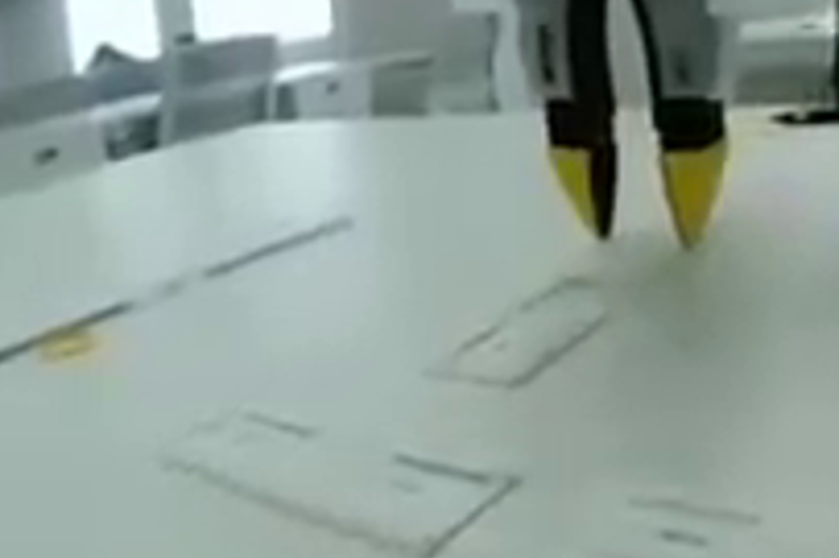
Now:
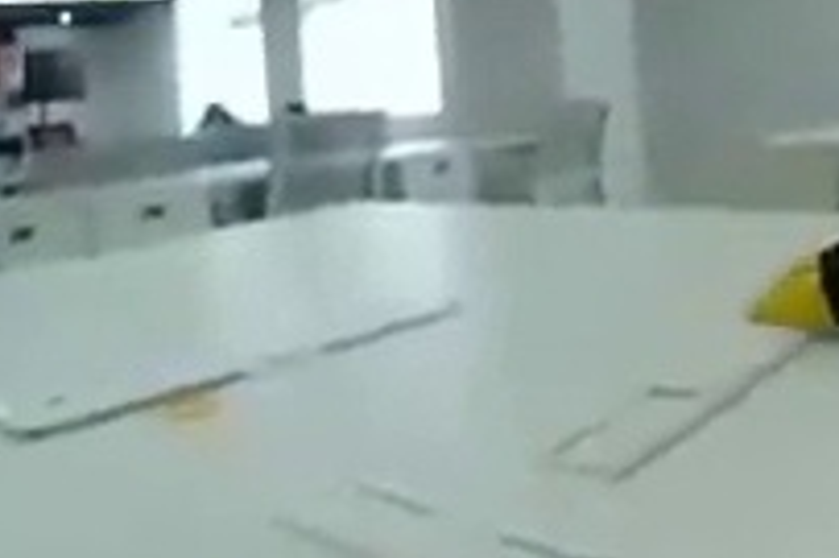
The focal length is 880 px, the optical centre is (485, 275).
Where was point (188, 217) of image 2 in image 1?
[81, 156]
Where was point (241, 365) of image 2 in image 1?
[126, 297]
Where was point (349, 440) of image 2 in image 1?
[237, 365]
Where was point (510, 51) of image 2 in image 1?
out of view
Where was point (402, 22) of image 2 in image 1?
out of view
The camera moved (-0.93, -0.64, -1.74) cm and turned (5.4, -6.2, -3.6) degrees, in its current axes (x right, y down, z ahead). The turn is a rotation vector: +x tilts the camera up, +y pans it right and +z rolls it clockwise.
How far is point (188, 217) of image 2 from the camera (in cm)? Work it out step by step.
In image 1: (81, 156)
Lens distortion: too large to triangulate
Depth ≈ 256.8 cm
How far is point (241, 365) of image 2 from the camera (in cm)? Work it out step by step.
In image 1: (126, 297)
Lens distortion: too large to triangulate
Depth ≈ 51.5 cm
